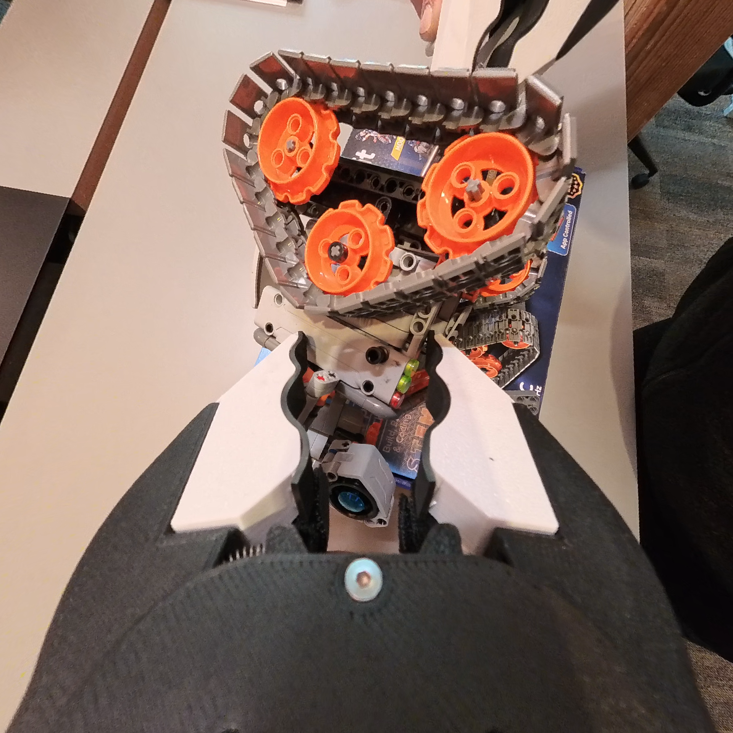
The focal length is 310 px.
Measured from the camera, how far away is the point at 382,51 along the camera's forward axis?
1.243ft

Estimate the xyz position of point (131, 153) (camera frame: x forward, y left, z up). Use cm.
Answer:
(33.5, 25.6, 23.2)

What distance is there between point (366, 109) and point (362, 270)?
0.053m

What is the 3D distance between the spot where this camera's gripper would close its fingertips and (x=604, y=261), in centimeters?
33.3

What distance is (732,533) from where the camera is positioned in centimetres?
21.0

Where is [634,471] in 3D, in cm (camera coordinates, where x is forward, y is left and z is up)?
(29.0, -25.3, -9.9)

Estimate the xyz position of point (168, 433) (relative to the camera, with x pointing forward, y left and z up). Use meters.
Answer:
(0.278, 0.179, -0.060)

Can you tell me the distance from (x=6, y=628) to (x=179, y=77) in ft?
1.833

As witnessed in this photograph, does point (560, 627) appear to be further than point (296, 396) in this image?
No

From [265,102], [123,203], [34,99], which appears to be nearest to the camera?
[265,102]

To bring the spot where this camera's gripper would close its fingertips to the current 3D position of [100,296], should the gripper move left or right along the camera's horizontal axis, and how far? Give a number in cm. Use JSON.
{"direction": "left", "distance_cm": 26.1}

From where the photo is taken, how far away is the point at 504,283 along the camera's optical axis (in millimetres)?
164

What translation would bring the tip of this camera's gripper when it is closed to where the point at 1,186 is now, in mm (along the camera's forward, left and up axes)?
(167, 378, 171)

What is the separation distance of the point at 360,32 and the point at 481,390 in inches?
20.29

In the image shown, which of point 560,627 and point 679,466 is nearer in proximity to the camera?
point 560,627

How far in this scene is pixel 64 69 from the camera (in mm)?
354

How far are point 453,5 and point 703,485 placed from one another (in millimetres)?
336

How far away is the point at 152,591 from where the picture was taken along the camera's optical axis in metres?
0.051

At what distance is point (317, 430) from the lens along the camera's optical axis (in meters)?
0.177

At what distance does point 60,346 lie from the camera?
0.949ft

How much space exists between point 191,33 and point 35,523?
55.2 centimetres

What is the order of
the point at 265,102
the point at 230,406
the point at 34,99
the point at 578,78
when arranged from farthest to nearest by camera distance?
the point at 578,78 > the point at 34,99 > the point at 265,102 > the point at 230,406

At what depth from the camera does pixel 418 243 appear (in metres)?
0.123

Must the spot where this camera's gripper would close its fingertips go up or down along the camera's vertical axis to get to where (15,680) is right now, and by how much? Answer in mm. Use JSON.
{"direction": "down", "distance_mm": 254}

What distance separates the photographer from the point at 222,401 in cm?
9.2

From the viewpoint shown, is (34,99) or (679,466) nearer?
(679,466)

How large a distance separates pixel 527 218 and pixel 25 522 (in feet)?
1.340
